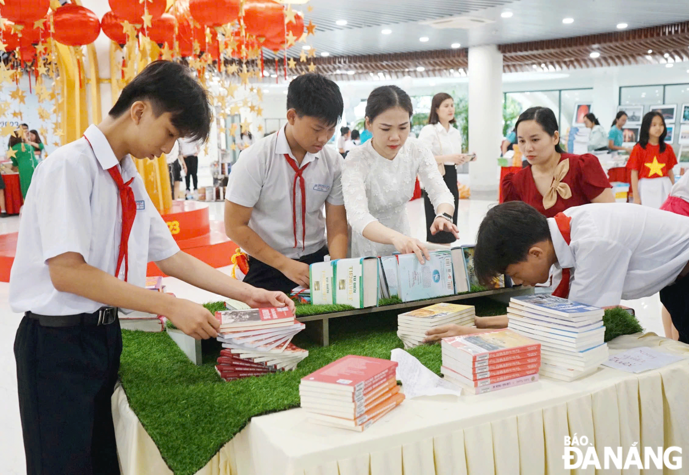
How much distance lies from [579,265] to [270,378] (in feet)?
3.37

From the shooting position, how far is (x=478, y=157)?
13.1 meters

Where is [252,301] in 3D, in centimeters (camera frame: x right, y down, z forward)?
(-31, 22, 205)

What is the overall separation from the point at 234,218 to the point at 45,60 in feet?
27.9

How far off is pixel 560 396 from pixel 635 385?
300mm

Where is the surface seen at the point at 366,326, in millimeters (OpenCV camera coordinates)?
(89, 368, 2465)

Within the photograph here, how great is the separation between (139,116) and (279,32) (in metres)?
4.04

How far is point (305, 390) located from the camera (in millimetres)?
1481

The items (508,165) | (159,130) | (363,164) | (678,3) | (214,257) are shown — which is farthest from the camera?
(508,165)

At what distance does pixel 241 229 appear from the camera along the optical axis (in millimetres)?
2508

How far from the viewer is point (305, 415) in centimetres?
152

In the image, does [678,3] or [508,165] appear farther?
[508,165]

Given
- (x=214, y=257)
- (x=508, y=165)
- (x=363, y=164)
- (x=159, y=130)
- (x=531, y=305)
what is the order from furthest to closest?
(x=508, y=165), (x=214, y=257), (x=363, y=164), (x=531, y=305), (x=159, y=130)

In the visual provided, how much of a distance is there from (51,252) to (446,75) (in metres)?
14.9

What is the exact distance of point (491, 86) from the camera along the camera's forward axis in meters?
13.1

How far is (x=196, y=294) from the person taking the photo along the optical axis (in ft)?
18.3

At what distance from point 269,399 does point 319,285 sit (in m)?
0.66

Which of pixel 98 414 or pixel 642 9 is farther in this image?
pixel 642 9

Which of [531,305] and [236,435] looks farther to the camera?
[531,305]

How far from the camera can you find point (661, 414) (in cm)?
183

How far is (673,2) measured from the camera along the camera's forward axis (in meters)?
9.43

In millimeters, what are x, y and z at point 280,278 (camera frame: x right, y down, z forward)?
(-281, 183, 2637)

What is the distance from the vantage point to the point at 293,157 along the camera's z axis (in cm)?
251
